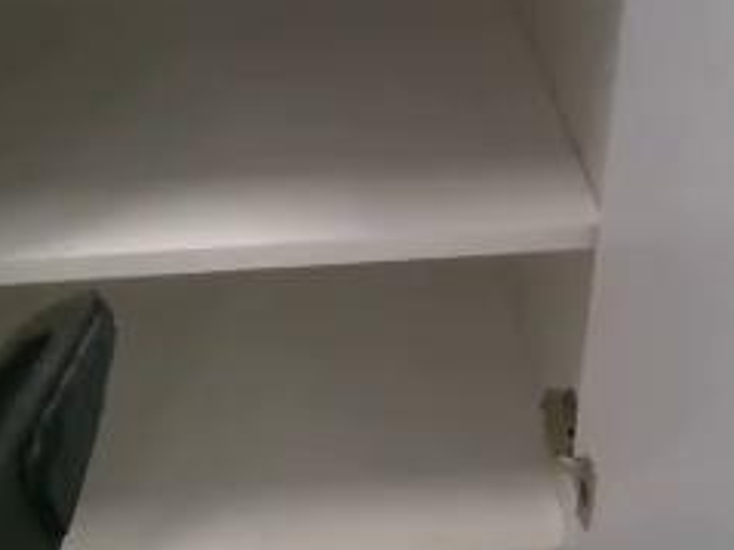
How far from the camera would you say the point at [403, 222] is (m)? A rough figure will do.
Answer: 0.59
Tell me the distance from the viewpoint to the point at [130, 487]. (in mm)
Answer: 790
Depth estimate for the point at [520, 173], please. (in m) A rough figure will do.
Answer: 0.62
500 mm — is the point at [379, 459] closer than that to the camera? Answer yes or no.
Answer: no
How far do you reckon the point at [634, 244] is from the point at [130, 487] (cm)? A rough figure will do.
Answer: 46
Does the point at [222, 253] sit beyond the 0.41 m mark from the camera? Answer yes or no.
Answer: yes
